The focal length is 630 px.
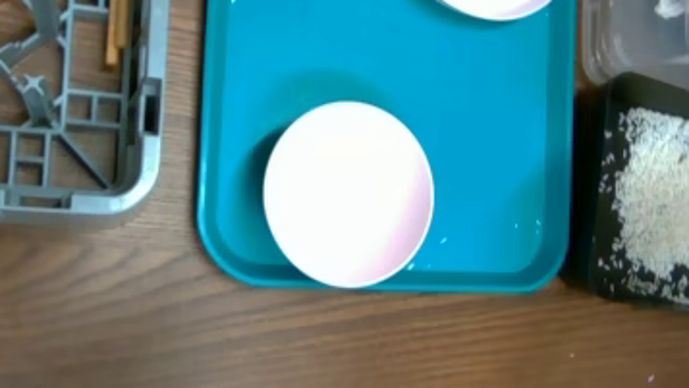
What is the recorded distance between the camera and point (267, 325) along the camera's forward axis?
433 mm

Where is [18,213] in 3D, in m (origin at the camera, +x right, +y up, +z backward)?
(-0.158, -0.009, -0.296)

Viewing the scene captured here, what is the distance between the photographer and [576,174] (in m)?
0.535

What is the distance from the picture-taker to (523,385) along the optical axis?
0.514m

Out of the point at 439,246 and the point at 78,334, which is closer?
the point at 78,334

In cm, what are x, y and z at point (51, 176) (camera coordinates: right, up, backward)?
(-18.1, 1.1, -37.7)

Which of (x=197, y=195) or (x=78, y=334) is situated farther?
(x=197, y=195)

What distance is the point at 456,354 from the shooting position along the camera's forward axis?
0.491m

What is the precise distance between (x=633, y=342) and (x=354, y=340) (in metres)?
0.271

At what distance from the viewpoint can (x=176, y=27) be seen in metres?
0.420

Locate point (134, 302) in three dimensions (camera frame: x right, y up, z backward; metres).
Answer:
(-0.137, -0.070, -0.400)

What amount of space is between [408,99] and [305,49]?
88 millimetres

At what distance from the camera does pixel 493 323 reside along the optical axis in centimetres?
50.5

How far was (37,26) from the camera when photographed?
364 millimetres

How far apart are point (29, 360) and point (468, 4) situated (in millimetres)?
400

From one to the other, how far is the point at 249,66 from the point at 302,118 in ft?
0.204

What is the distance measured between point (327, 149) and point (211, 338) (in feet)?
0.494

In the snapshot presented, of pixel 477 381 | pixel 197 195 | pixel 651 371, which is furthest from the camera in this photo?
pixel 651 371

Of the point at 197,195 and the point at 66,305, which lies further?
the point at 197,195

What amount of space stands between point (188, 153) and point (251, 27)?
3.93 inches

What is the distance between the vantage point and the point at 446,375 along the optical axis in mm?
487

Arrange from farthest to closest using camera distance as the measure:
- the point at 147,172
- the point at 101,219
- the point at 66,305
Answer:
the point at 66,305 → the point at 101,219 → the point at 147,172

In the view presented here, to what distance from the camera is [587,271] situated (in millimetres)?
501
